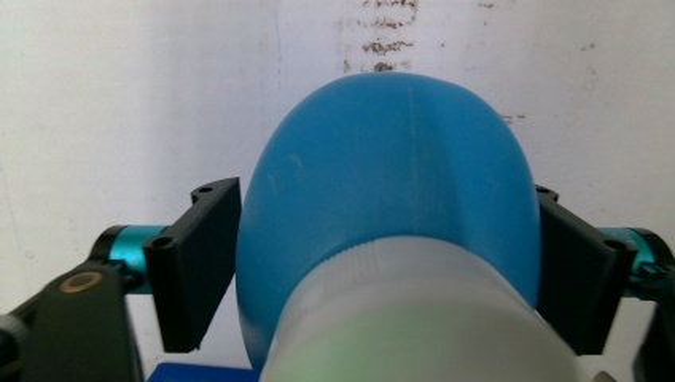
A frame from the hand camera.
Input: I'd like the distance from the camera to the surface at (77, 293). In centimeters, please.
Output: Around 6.4 centimeters.
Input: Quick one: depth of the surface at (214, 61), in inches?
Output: Its depth is about 8.0 inches.
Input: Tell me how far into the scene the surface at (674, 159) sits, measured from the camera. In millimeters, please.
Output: About 215 millimeters from the camera.
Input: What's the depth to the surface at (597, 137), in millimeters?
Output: Around 213 millimeters.
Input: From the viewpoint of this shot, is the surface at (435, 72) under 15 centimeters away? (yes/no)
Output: No.
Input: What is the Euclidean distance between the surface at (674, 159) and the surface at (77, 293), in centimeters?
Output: Around 30.4 centimeters.
